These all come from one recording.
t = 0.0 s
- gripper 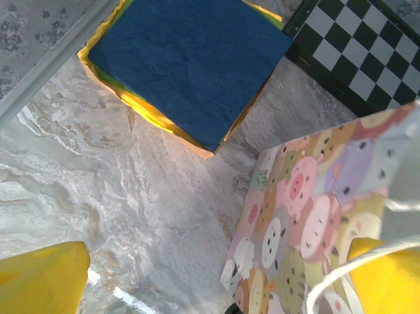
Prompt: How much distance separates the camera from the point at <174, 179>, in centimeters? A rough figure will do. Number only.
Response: 38

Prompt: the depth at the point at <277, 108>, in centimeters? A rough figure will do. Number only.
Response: 43

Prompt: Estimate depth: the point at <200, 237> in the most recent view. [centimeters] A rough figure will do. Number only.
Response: 38

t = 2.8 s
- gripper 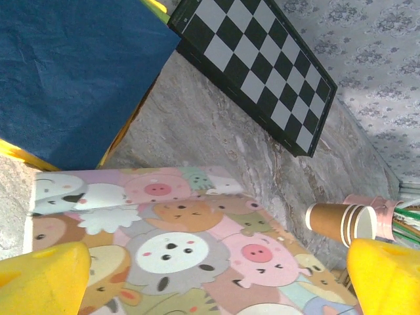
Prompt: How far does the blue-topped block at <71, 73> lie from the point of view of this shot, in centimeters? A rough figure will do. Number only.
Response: 26

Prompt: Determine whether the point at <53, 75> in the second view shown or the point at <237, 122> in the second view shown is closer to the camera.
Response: point at <53, 75> in the second view shown

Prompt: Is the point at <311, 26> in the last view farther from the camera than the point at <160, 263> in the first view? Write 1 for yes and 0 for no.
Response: 1

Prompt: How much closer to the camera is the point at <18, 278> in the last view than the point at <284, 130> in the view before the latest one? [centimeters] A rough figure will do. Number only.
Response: 36

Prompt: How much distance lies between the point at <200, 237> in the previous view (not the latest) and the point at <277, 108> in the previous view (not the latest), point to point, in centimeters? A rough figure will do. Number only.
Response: 24

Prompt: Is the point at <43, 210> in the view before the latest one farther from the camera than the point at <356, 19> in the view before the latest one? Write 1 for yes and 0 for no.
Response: 0

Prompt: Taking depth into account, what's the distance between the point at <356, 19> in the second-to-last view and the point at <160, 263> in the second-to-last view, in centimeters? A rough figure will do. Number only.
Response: 51

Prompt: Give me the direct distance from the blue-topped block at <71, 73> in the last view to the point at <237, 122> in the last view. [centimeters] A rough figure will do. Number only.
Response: 27

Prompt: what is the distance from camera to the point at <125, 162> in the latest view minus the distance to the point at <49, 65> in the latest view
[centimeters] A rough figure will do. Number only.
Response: 10

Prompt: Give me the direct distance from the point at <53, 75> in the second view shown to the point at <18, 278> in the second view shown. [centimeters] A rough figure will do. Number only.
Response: 24

